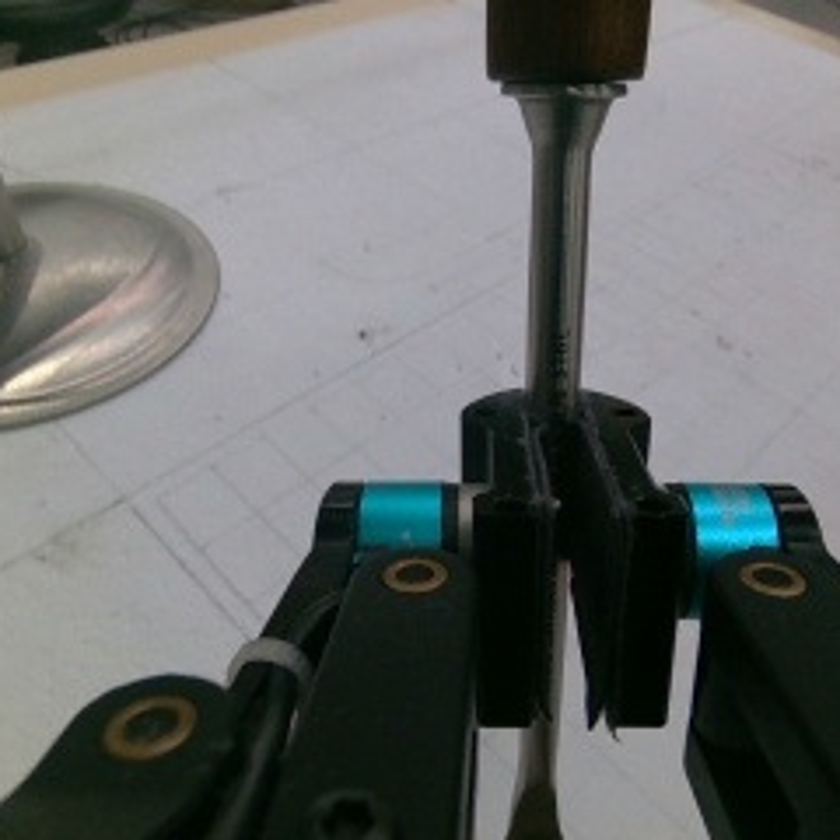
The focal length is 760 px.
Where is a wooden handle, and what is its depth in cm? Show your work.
Position in the image: (561, 43)
Edge pixels: (488, 42), (645, 42)
Apparent size = 645 - 488 = 157 px
Real size ≈ 1.8 cm
Distance = focal length * real size / apparent size = 760 * 1.8 / 157 = 8.7 cm
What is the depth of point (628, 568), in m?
0.077
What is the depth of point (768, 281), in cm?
34.8
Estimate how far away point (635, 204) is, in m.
0.382
